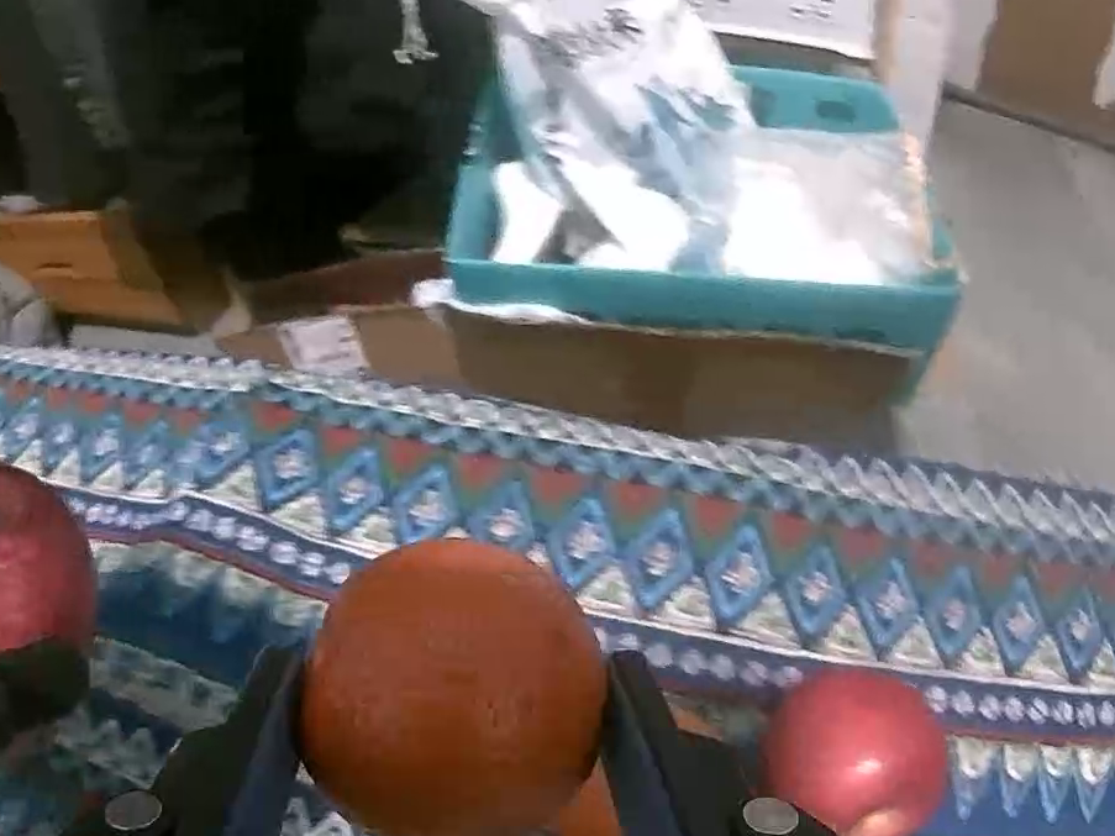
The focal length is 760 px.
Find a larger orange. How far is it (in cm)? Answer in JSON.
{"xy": [456, 669], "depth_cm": 9.1}
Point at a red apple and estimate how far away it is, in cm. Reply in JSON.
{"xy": [853, 747], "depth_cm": 21.9}
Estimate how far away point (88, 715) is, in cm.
29.4
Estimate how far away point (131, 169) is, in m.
0.560
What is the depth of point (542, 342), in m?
0.511
